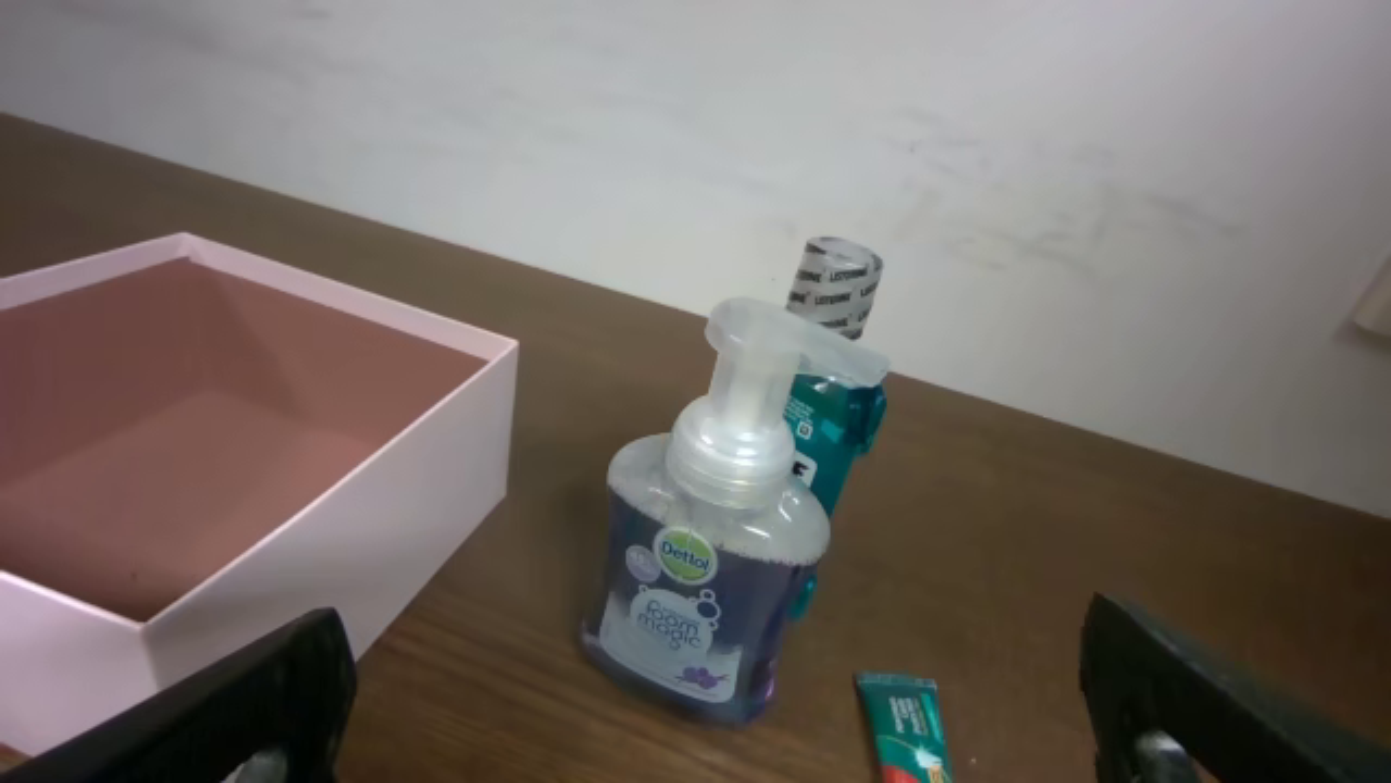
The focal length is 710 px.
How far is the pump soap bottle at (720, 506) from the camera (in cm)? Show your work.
Actual size ~ 8.1 cm
Edge pixels: (609, 465), (826, 545)
Size in the image = sqrt((826 - 609)**2 + (545 - 465)**2) = 231 px
Distance from the camera = focal length * actual size / size in the image = 710 * 8.1 / 231 = 24.9 cm
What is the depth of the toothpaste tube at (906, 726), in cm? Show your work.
Actual size ~ 2.7 cm
Edge pixels: (875, 732), (939, 721)
Size in the image = sqrt((939 - 875)**2 + (732 - 721)**2) = 65 px
Distance from the camera = focal length * actual size / size in the image = 710 * 2.7 / 65 = 29.5 cm
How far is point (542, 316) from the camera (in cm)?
57.5
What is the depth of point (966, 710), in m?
0.313
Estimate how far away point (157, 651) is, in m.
0.177
